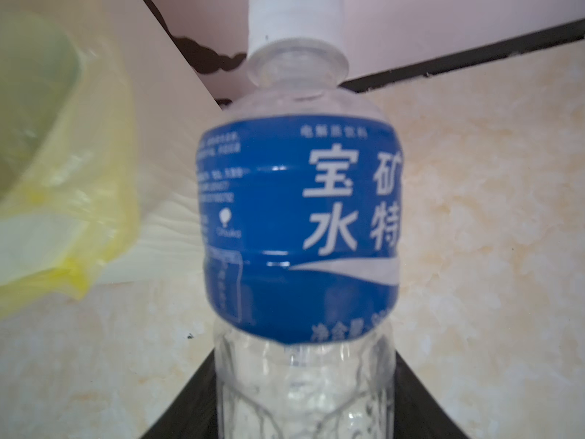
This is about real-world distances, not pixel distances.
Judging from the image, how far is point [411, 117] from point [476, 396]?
302 millimeters
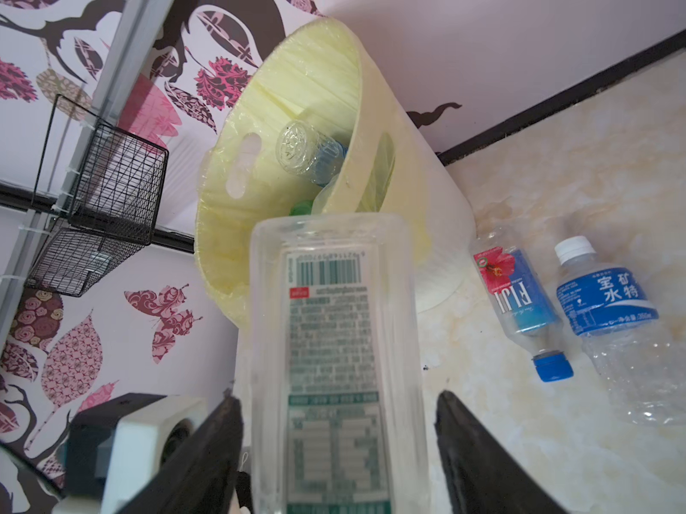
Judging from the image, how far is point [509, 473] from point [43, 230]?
808 millimeters
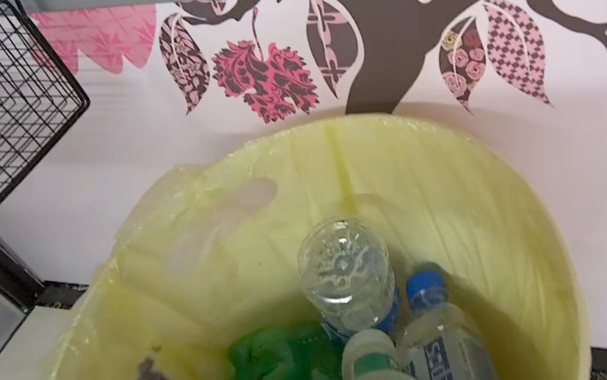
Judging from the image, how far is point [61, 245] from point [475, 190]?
578 millimeters
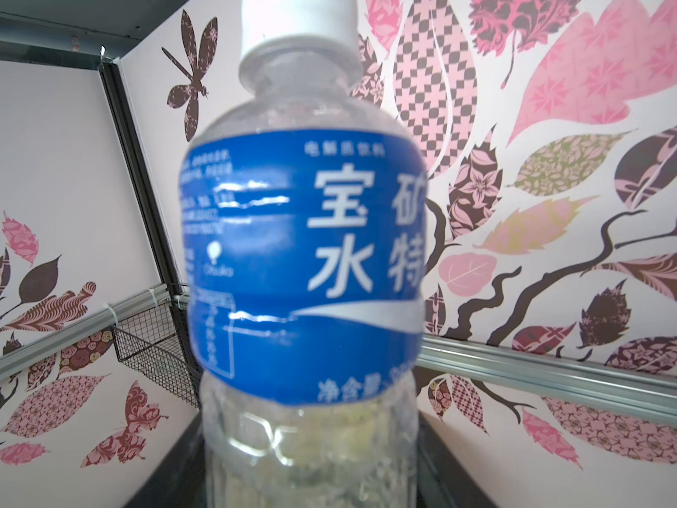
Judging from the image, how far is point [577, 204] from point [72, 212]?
824 millimeters
